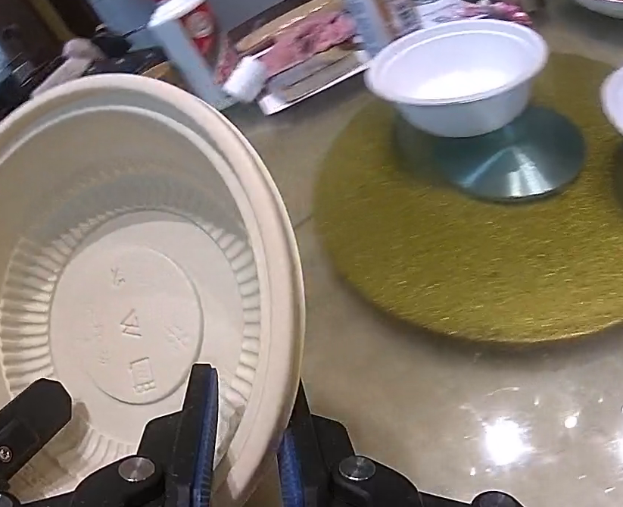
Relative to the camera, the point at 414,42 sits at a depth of 0.39 m.
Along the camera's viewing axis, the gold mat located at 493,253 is 0.28 m out.
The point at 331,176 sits 0.40 m from the camera.
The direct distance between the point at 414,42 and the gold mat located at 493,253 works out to 0.22 m.
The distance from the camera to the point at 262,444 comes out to 0.09 m.
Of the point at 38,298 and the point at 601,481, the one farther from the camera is the point at 601,481.
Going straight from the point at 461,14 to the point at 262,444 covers 0.55 m.
